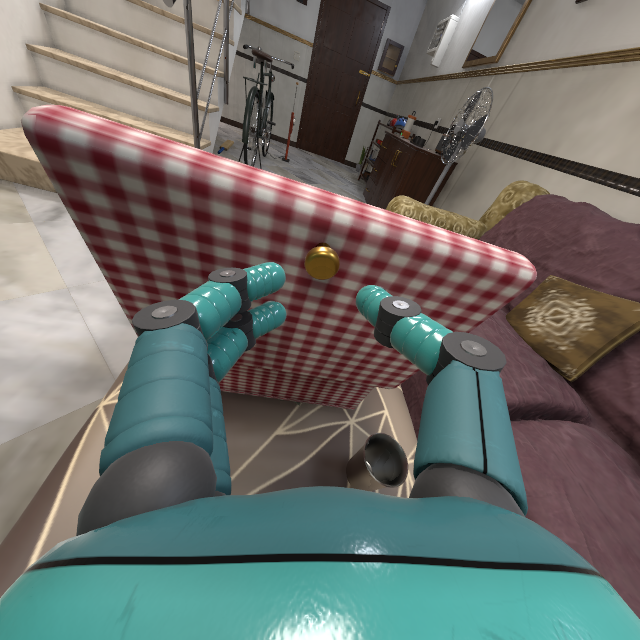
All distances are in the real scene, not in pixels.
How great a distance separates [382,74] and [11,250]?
5525 millimetres

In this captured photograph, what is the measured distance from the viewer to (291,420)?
445 mm

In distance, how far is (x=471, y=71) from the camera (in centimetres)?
214.0

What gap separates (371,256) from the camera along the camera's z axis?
6.73 inches

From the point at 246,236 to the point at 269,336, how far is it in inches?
4.72

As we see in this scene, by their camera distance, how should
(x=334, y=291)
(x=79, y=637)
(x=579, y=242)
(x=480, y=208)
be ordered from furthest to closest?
(x=480, y=208), (x=579, y=242), (x=334, y=291), (x=79, y=637)

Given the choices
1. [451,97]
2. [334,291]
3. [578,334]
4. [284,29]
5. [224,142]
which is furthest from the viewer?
[284,29]

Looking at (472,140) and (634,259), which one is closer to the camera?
(634,259)

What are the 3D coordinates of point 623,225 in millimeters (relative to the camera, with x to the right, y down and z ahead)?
(1134, -353, 858)

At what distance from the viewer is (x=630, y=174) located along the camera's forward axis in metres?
0.994

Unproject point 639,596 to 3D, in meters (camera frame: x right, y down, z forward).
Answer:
(0.517, 0.447, 0.372)

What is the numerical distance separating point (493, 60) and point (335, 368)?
302.7 centimetres

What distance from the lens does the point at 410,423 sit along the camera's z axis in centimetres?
51.1

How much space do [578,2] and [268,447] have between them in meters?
2.766

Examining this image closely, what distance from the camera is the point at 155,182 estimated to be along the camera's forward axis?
0.451 feet

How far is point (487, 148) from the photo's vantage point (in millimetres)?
1794

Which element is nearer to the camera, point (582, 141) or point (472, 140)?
point (582, 141)

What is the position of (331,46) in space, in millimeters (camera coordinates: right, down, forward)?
(188, -4479, 3763)

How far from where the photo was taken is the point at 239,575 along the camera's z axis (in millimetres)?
24

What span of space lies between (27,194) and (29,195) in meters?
0.015

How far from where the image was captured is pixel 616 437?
2.245ft

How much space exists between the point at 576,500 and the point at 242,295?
75.4cm

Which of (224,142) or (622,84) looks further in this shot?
(224,142)
